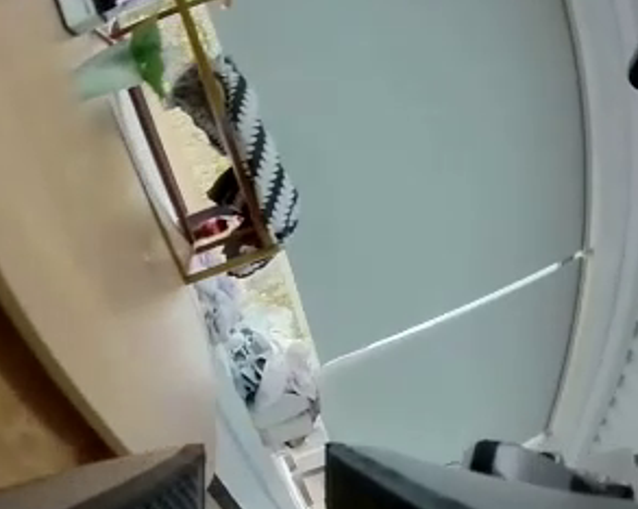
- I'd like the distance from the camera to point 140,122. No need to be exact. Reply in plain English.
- The camera depth at point 140,122 is 84 centimeters.
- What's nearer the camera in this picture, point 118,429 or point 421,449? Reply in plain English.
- Of point 118,429 and point 421,449, the camera is closer to point 118,429.
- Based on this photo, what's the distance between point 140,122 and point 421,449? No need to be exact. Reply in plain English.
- The Euclidean distance from point 140,122 to point 421,449 measures 236 centimeters.
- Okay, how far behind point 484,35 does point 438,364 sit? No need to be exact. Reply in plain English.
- Measured from the camera, point 438,364 sits behind point 484,35 by 44 centimeters.
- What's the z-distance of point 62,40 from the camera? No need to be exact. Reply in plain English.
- From the lens, point 62,40 is about 38 centimeters away.
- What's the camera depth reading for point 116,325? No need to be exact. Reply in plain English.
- The camera depth at point 116,325 is 32 centimeters.
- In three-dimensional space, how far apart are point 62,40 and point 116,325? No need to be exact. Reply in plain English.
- Point 62,40 and point 116,325 are 46 centimeters apart.
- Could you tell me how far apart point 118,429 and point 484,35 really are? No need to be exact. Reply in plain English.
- The segment joining point 118,429 and point 484,35 has a length of 184 centimeters.
